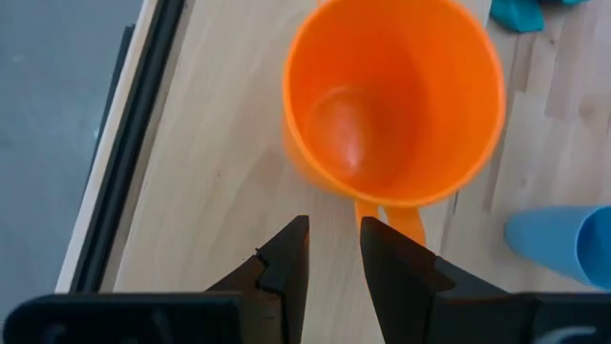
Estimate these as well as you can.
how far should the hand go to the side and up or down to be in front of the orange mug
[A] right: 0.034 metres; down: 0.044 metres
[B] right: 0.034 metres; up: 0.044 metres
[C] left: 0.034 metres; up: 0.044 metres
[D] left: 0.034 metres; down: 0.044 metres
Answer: B
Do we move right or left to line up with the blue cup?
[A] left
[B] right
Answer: B
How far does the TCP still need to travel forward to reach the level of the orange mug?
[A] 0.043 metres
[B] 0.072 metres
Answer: B
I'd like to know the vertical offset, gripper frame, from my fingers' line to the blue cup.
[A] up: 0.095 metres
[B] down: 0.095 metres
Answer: B
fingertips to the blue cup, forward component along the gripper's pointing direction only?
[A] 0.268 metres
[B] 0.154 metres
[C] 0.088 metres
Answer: B
